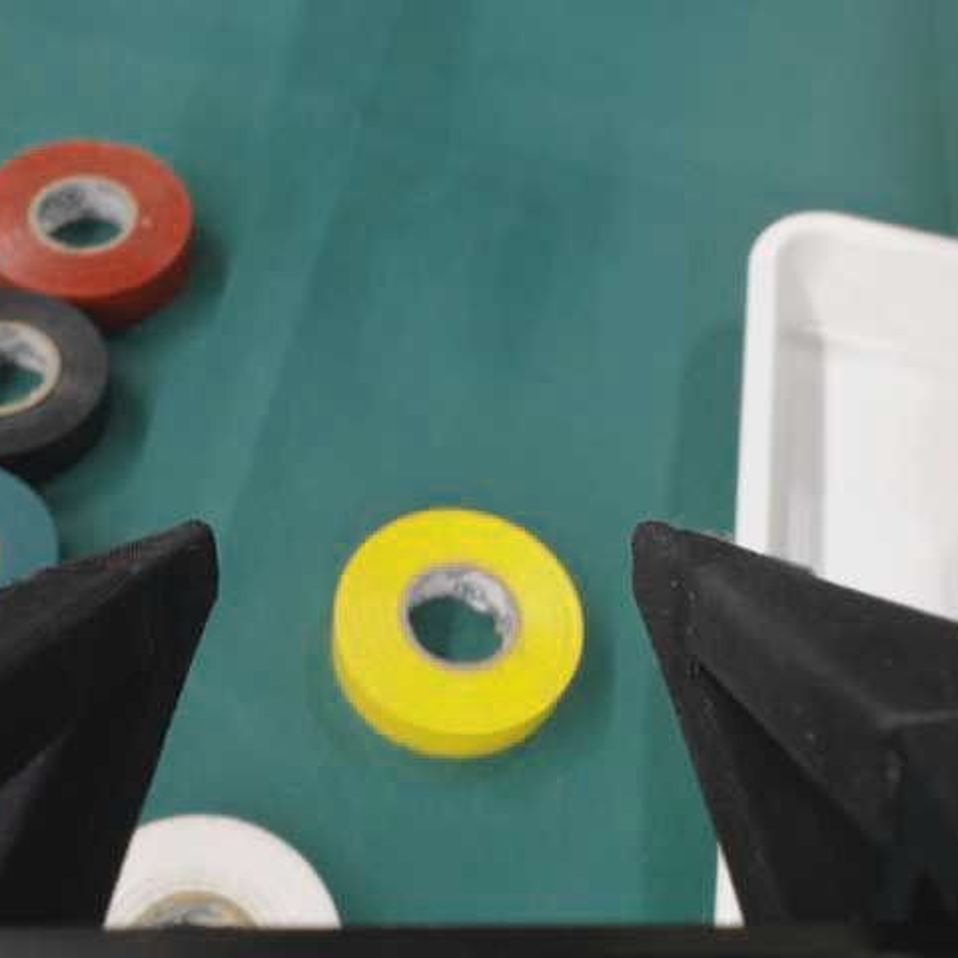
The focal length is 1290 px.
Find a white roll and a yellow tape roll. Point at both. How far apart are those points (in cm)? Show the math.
White roll: at (196, 869), depth: about 32.8 cm
Yellow tape roll: at (446, 709), depth: about 35.5 cm
Gap across the image: about 7.3 cm
Depth gap = 35.5 - 32.8 = 2.7 cm
Straight-line distance = sqrt(gap across the image^2 + depth gap^2) = sqrt(7.3^2 + 2.7^2) = 7.8 cm
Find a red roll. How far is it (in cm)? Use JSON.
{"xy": [72, 184], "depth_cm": 43.2}
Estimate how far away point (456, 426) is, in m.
0.424
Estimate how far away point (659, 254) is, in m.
0.477
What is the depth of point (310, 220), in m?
0.462
